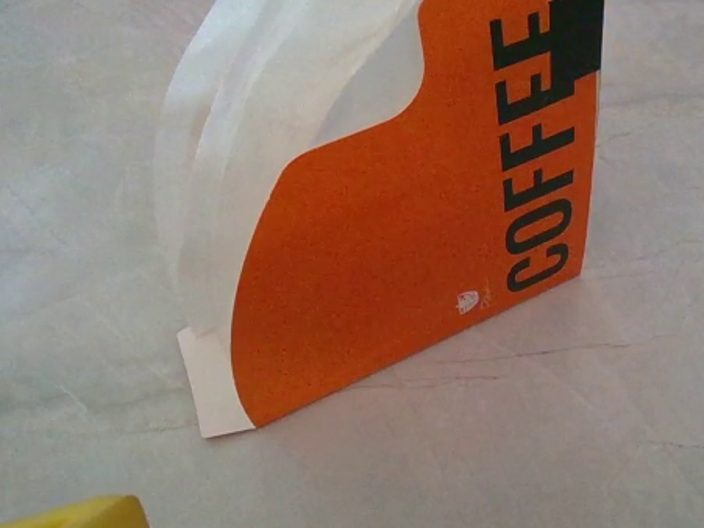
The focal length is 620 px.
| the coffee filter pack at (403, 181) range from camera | 14.2 cm. |
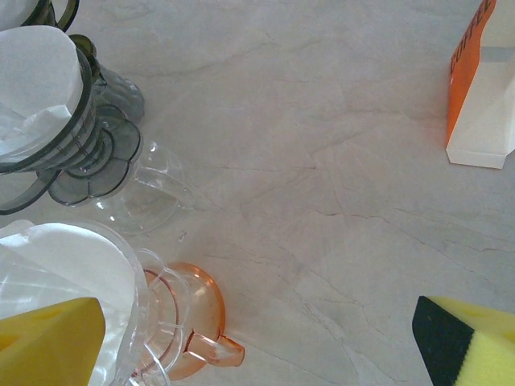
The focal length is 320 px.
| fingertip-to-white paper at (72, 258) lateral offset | 10.2 cm to the left. |
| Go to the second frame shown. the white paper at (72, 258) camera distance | 17.3 cm. |
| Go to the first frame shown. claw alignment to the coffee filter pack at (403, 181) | 1.1 cm to the left, 3.3 cm up. |
